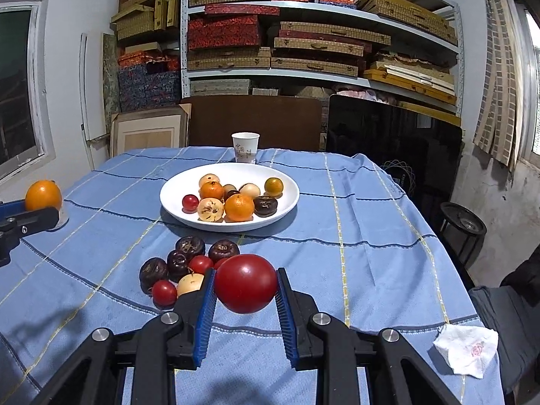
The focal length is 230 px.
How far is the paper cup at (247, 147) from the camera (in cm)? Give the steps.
Real size ≈ 6.2 cm
Edges: (233, 146), (257, 148)
Apparent size = √((257 − 233)² + (148 − 146)²) = 24 px
Distance = focal length × real size ÷ apparent size = 230 × 6.2 ÷ 24 = 59.4 cm
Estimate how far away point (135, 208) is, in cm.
42.8
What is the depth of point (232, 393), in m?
0.160
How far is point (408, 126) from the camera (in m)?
1.076
